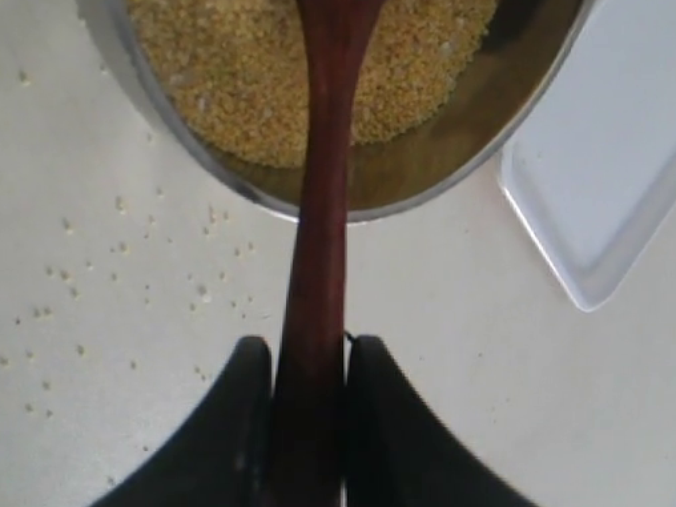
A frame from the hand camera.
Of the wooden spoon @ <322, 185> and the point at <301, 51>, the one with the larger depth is the point at <301, 51>.
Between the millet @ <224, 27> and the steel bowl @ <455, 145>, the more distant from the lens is the steel bowl.
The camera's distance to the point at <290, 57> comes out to 144 mm.
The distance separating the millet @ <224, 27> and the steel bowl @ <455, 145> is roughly 73 mm.
